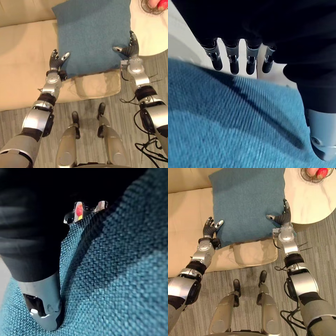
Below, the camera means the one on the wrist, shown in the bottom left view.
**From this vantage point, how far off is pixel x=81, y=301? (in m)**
0.069 meters

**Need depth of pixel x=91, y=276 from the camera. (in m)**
0.070 meters

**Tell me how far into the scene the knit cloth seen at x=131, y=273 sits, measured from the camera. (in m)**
0.057 meters

